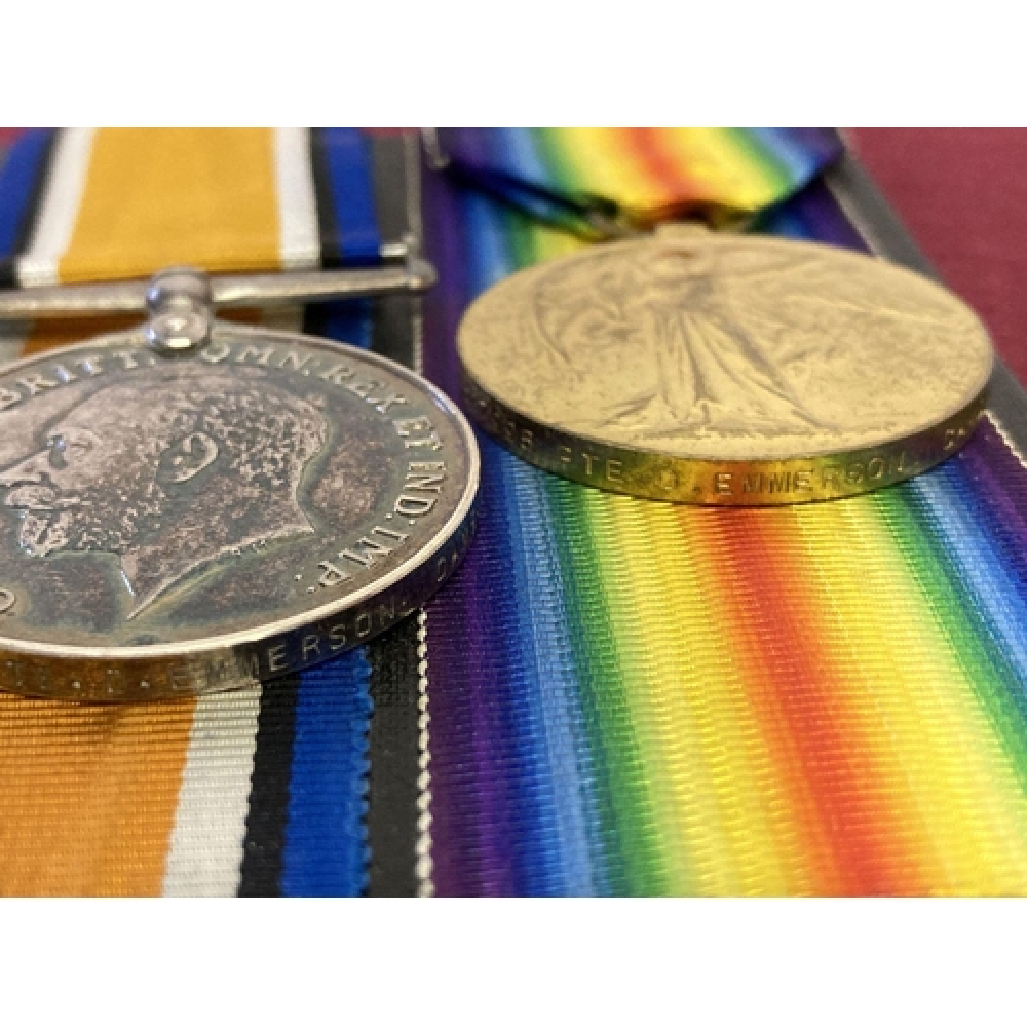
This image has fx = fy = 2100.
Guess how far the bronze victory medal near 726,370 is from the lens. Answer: 13.9 centimetres.
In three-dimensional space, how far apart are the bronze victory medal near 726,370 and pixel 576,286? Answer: 1.8 centimetres.
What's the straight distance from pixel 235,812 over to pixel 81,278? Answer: 5.6 centimetres.
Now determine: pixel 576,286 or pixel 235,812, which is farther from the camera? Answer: Pixel 576,286.
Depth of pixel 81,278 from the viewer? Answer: 15.4 centimetres.
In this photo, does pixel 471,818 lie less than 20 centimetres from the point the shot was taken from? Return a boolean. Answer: True
